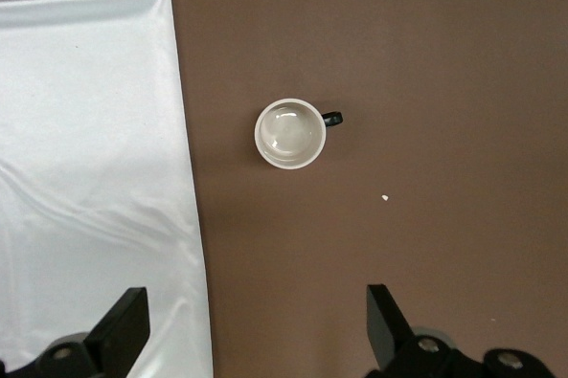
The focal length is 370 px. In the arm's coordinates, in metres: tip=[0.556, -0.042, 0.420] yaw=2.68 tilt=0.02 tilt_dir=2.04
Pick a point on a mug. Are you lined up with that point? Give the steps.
Mug: pixel (290, 126)
Spot straight below the gripper: (269, 161)
Gap right in the image ≈ 0.033 m
Gap up in the image ≈ 0.053 m
Image right, in the arm's axes = (cos(yaw), sin(yaw)) = (cos(2.68), sin(2.68)) = (-0.895, 0.445)
Image up, in the arm's axes = (-sin(yaw), cos(yaw)) = (-0.445, -0.895)
Move = gap right · image right + gap up · image up = 0.033 · (-0.895, 0.445) + 0.053 · (-0.445, -0.895) = (-0.053, -0.033) m
New position = tip + move = (0.556, -0.042) + (-0.053, -0.033) = (0.503, -0.075) m
Distance to move = √((-0.053)² + (-0.033)²) = 0.062 m
Lined up (within 0.02 m)? 0.062 ≥ 0.02, so no
